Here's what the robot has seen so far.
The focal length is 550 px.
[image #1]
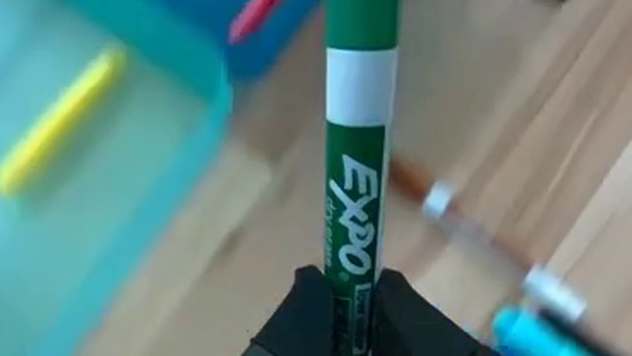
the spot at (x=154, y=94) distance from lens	0.268 m
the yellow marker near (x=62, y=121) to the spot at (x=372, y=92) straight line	0.216 m
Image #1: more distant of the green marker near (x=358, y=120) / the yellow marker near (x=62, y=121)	the yellow marker
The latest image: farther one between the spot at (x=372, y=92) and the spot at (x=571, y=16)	the spot at (x=571, y=16)
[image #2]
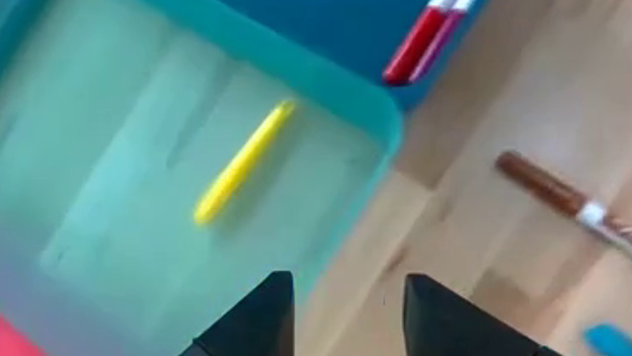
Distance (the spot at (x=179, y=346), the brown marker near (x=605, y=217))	0.235 m
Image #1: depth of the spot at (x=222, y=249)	0.258 m
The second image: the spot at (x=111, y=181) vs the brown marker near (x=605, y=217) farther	the spot at (x=111, y=181)
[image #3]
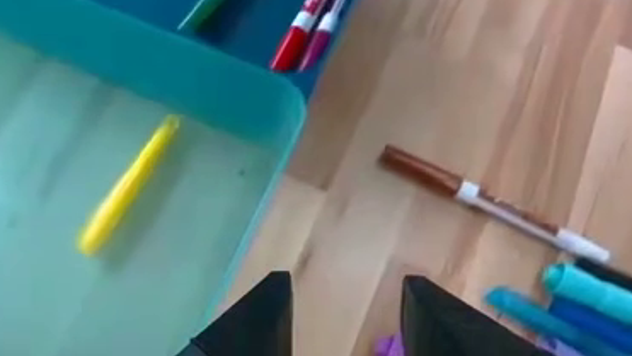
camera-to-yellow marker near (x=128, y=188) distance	0.283 m
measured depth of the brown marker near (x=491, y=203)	0.308 m
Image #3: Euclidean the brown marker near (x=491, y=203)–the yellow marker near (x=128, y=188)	0.196 m
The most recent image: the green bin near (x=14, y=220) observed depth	0.281 m
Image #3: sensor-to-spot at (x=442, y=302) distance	0.092 m
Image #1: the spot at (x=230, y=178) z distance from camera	0.264 m
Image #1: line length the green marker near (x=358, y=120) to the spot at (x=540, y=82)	0.216 m
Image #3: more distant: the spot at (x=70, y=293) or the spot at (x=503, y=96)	the spot at (x=503, y=96)
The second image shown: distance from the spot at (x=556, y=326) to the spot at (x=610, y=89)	0.125 m
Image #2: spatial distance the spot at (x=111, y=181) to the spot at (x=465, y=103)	0.208 m
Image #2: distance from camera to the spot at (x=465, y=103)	0.299 m
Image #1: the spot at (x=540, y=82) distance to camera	0.270 m
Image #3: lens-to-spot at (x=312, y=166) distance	0.311 m
